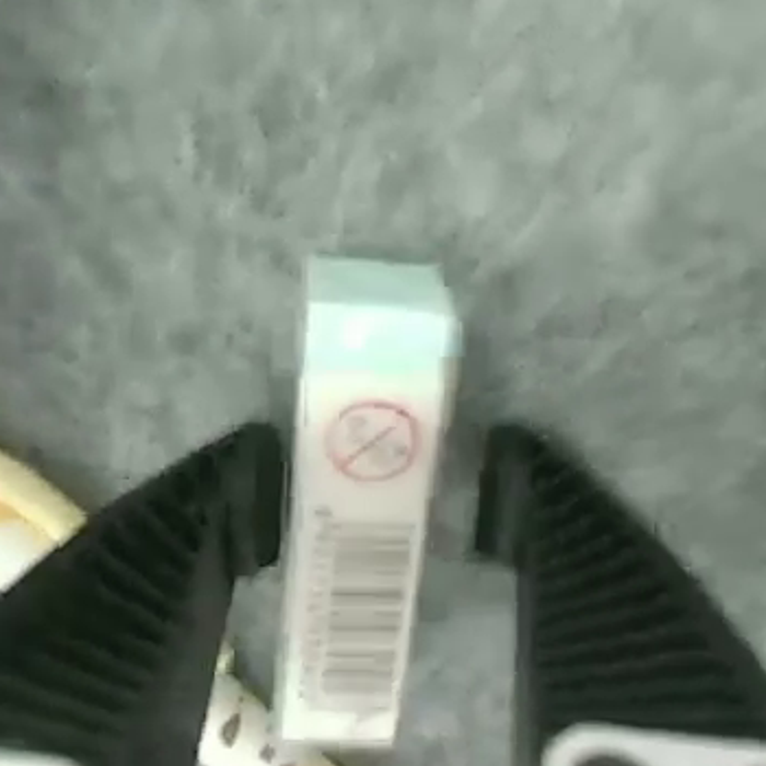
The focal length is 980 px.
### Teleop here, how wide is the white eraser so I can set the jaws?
Roughly 1.5 cm

